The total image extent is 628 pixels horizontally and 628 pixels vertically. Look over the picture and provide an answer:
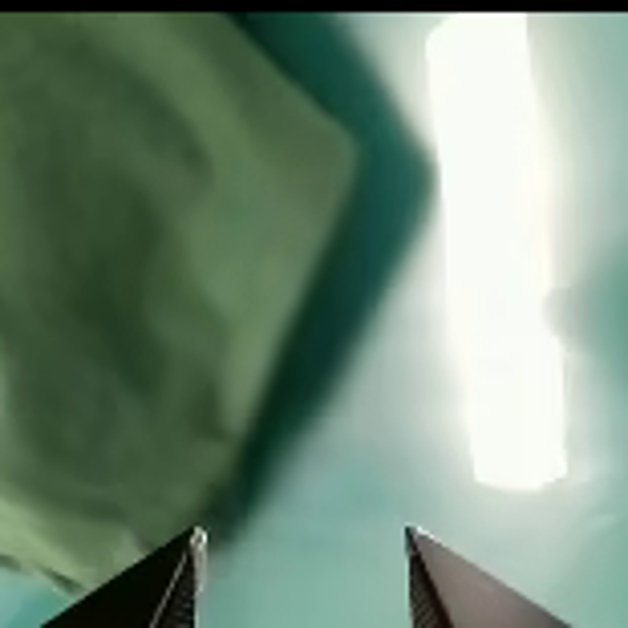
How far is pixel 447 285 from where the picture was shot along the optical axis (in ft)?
0.711

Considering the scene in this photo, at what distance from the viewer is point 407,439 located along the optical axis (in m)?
0.231

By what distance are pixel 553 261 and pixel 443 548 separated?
7.7cm

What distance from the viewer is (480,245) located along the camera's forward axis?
211 millimetres

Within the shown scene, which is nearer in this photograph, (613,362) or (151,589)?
(151,589)

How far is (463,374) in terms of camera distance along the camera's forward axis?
0.219 meters

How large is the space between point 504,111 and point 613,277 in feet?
0.136

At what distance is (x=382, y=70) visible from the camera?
21.3cm

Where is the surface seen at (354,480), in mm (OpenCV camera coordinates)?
(11, 43, 241)

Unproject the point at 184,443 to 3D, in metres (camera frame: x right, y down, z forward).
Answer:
(-0.035, 0.035, 0.247)

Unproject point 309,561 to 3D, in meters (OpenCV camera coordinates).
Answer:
(-0.001, 0.069, 0.255)

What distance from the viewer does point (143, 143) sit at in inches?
8.58

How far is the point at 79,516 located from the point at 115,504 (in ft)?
0.041

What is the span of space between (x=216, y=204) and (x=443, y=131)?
54mm

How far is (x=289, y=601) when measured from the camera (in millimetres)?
263

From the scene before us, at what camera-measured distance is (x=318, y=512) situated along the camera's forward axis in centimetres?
25.0

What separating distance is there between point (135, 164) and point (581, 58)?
0.099 meters

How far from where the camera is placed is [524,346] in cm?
21.1

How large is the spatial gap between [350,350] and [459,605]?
0.362 ft

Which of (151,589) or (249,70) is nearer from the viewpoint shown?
(151,589)
